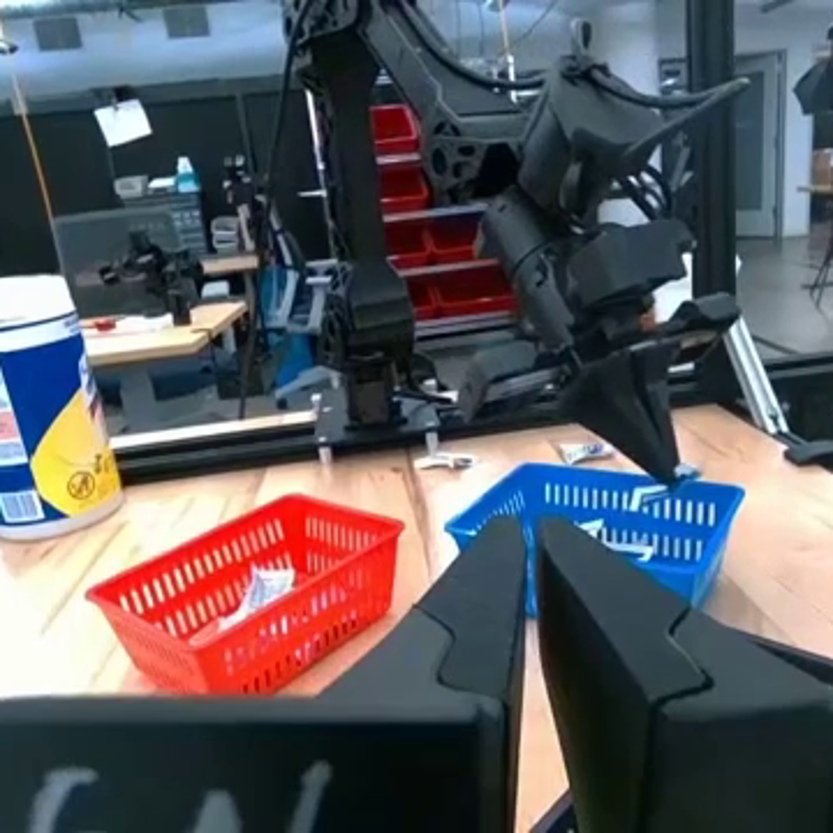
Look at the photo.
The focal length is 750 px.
Input: what's the in-plane offset to the red basket at column 167, row 600 from the tool tip's line
Output: The sideways and vertical offset from the gripper's axis to the red basket at column 167, row 600 is 0.186 metres to the left and 0.193 metres down.
Input: Does reaching the blue basket at column 681, row 521 mean moving the hand left or right?
Output: The blue basket at column 681, row 521 is positioned to the gripper's right.
Input: Along the direction of approach, how far does the blue basket at column 681, row 521 lie ahead of the tips?
Output: The approach-axis offset between the TCP and the blue basket at column 681, row 521 is 0.326 metres.
